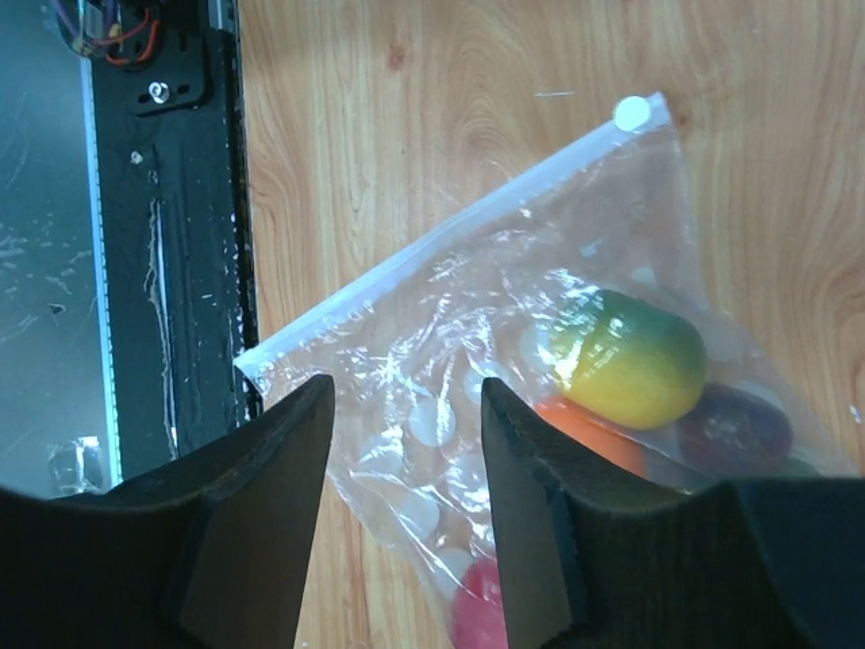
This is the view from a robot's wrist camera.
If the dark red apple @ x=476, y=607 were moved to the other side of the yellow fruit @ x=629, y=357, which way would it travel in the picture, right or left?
right
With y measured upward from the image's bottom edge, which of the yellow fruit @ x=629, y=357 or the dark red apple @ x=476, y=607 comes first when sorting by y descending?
the yellow fruit
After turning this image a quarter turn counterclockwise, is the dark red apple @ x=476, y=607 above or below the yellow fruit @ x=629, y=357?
below
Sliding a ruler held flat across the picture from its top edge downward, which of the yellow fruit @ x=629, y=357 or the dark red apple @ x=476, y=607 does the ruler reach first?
the yellow fruit
